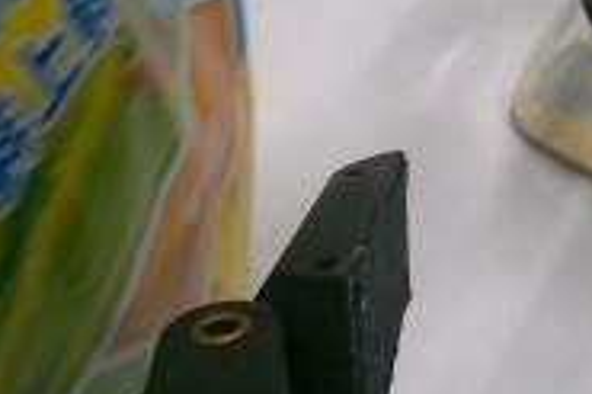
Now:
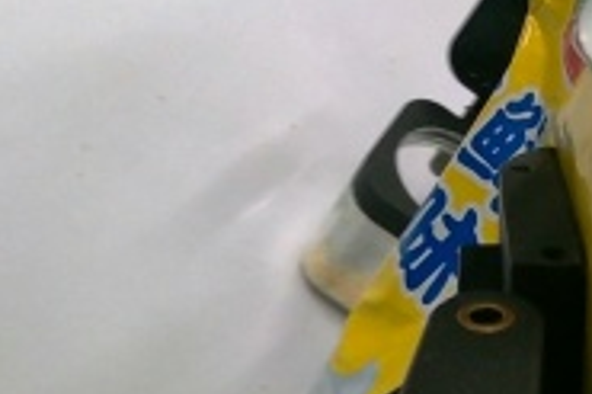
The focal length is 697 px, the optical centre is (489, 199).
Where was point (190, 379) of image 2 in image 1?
[424, 252]
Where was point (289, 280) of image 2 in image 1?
[502, 135]
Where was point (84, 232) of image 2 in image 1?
[279, 100]
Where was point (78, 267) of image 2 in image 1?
[281, 139]
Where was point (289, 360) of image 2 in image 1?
[521, 224]
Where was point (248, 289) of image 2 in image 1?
[461, 149]
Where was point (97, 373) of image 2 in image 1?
hidden
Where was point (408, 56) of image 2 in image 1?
out of view
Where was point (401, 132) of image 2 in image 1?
out of view
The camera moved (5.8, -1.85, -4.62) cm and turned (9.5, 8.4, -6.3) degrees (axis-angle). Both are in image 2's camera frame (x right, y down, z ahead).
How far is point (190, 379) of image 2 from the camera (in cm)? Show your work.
In image 1: (424, 252)
Lens distortion: small
Without the rotation = (424, 252) rotated by (-9.5, -8.4, 6.3) degrees = (303, 360)
Parallax in x = 303 − 190 = 113 px
Pixels from centre = 303 − 489 = -186 px
Depth = (focal length × move right − pixels from centre × move ahead) / parallax = (697 × 5.8 − (-186) × (-4.62)) / 113 = (4042.6 − 859.32) / 113 = 3183.28 / 113 = 28.2 cm
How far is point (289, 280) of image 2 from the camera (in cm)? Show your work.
In image 1: (502, 135)
Lens distortion: small
Without the rotation = (502, 135) rotated by (-9.5, -8.4, 6.3) degrees = (400, 247)
Parallax in x = 400 − 289 = 111 px
Pixels from centre = 400 − 489 = -89 px
Depth = (focal length × move right − pixels from centre × move ahead) / parallax = (697 × 5.8 − (-89) × (-4.62)) / 111 = (4042.6 − 411.18) / 111 = 3631.42 / 111 = 32.7 cm
